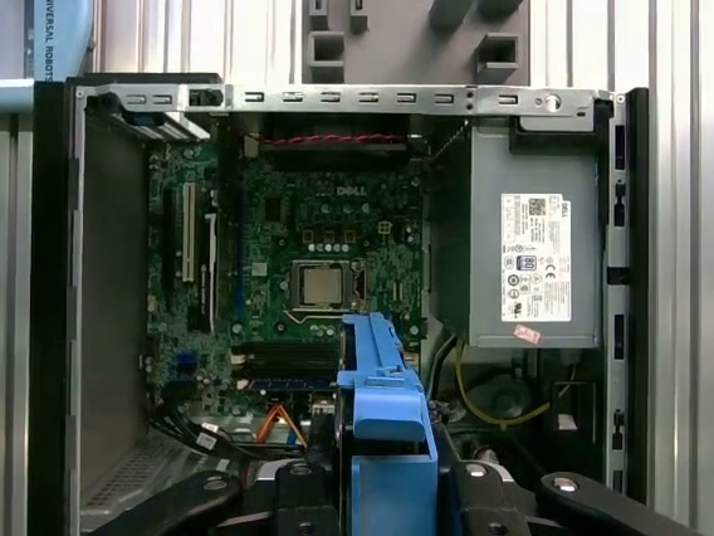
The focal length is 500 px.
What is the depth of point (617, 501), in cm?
10.1
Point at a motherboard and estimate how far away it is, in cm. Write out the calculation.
Position in the image: (265, 252)
Edges: (149, 276), (421, 281)
Span in the image = √((421 − 149)² + (281 − 276)²) = 272 px
Physical span ≈ 24.2 cm
Depth = focal length × physical span ÷ span in the image = 500 × 24.2 ÷ 272 = 44.5 cm
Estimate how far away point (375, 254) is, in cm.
44.3
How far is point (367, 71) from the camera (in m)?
0.451
